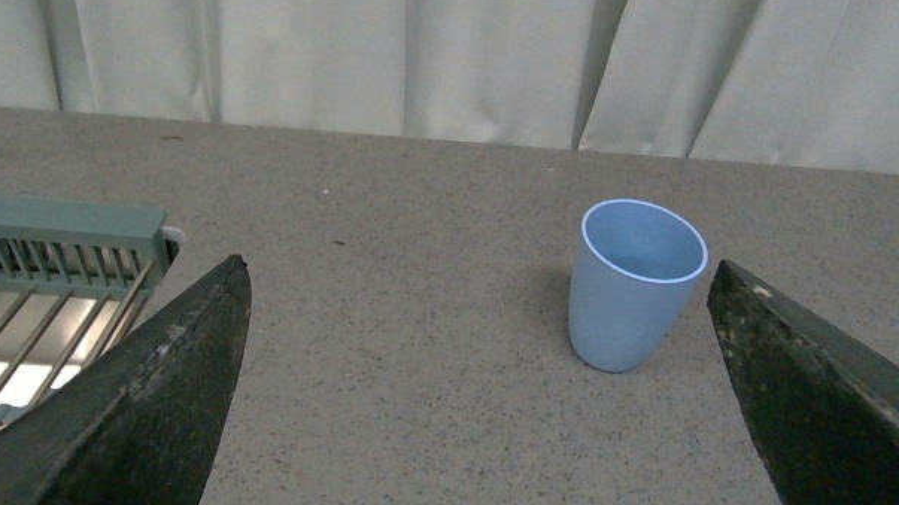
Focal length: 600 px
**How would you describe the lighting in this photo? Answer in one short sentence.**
The lighting is soft and fairly dim, with only faint shadows.

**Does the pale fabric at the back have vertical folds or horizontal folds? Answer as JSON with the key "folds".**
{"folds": "vertical"}

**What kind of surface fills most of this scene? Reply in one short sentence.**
It is a flat, grey-brown speckled surface.

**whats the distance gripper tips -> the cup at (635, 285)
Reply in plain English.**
I estimate 11.1 inches.

